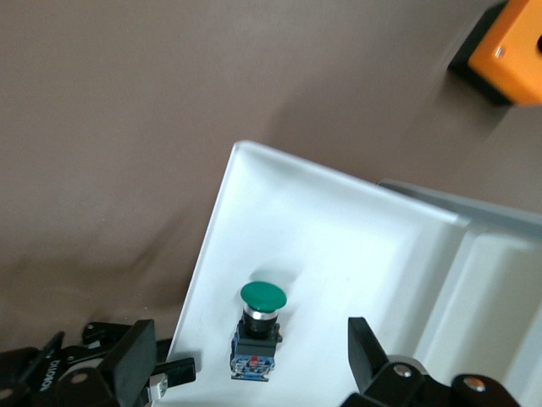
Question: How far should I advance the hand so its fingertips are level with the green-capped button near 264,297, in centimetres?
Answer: 10.2 cm

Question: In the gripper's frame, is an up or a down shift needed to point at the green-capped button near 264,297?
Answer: down

